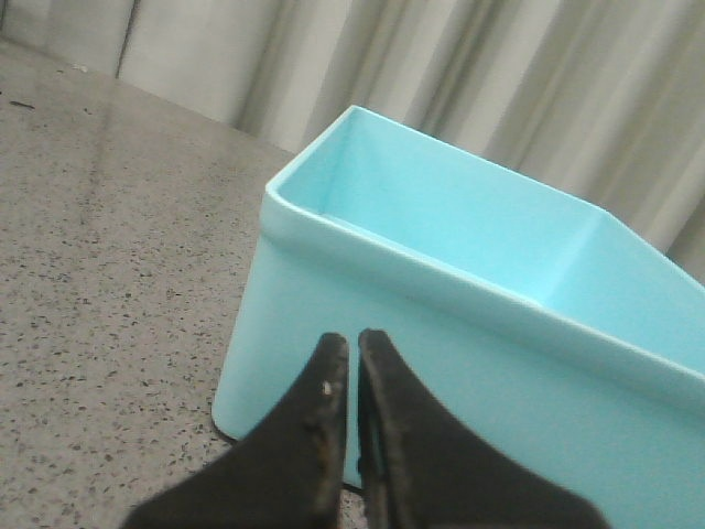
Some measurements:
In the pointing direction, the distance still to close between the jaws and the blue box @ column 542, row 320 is 6 cm.
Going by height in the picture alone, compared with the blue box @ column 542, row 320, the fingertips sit lower.
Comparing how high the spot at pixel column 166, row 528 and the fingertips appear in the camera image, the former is lower.
